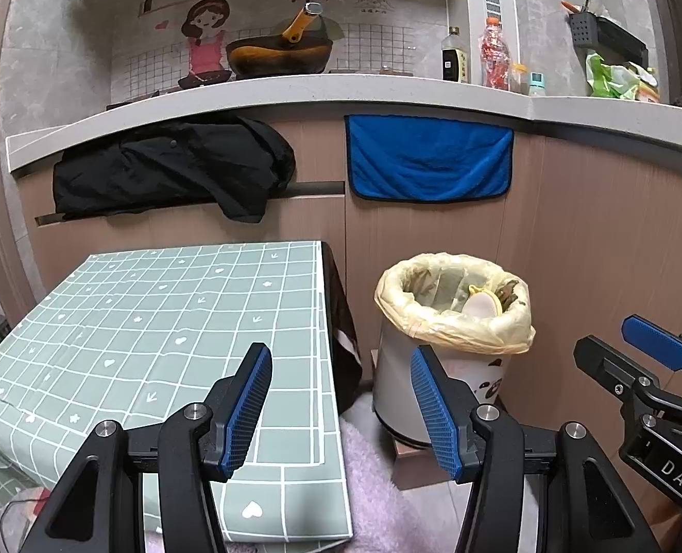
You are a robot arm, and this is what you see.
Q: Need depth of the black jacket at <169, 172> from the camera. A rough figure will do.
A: about 54 cm
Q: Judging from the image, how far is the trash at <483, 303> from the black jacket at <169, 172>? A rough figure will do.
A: about 64 cm
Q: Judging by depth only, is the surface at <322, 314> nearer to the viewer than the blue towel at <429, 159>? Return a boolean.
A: true
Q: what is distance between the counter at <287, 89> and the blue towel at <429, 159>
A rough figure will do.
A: about 30 cm
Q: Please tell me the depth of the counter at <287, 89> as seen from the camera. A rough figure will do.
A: about 49 cm
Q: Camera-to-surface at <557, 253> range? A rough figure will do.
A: about 53 cm
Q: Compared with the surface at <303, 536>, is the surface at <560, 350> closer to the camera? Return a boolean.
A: false
